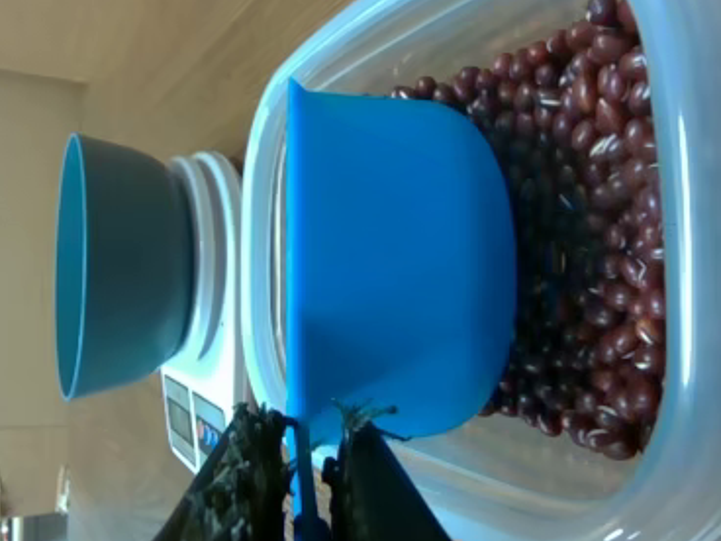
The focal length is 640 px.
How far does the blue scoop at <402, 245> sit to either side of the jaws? Right 0.6 inches
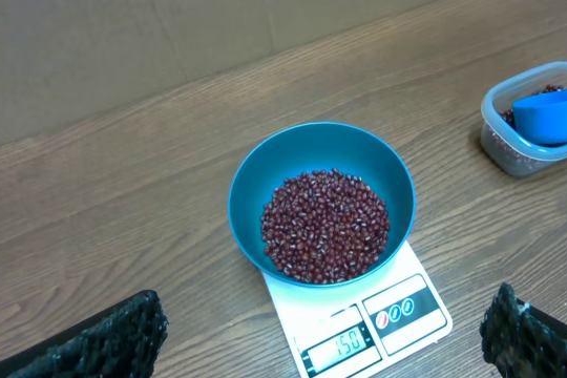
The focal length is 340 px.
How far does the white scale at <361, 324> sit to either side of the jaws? Right 1.2 inches
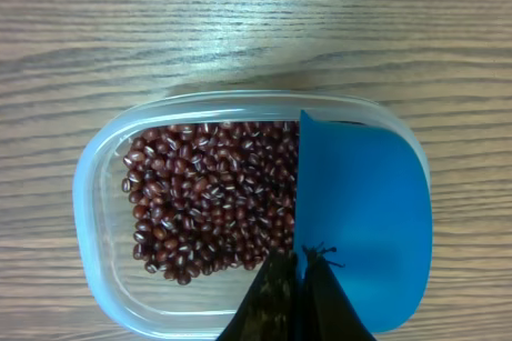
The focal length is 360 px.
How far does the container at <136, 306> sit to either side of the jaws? Left 3.2 inches
